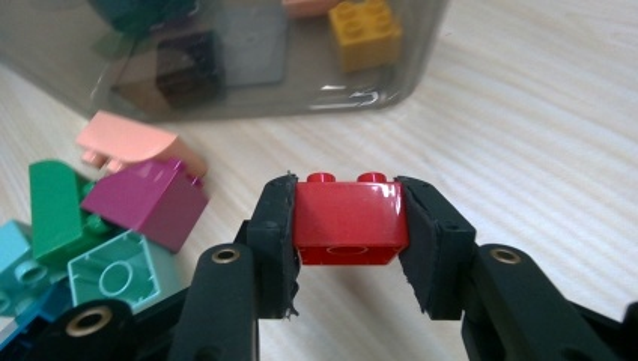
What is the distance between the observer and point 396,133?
166 mm

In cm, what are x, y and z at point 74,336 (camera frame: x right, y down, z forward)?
(-3.8, 2.4, 5.1)

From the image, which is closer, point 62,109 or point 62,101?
point 62,101

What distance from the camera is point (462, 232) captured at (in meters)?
0.070

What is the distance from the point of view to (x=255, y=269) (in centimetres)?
6.7

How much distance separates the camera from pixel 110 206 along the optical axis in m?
0.129

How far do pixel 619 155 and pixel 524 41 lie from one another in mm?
80

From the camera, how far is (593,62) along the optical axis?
172mm

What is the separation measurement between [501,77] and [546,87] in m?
0.022

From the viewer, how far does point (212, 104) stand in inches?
6.91

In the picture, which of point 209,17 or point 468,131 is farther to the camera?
point 209,17

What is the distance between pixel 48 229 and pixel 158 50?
8.8 centimetres

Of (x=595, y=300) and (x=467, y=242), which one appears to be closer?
(x=467, y=242)

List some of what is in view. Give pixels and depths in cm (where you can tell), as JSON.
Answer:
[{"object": "red two-stud brick", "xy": [349, 218], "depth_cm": 9.1}, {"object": "yellow brick", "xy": [364, 30]}]

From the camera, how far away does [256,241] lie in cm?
7.1

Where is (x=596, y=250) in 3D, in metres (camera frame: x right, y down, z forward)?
(0.111, 0.028, 0.130)

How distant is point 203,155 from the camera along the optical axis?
174 millimetres

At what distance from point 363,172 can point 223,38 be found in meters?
0.130
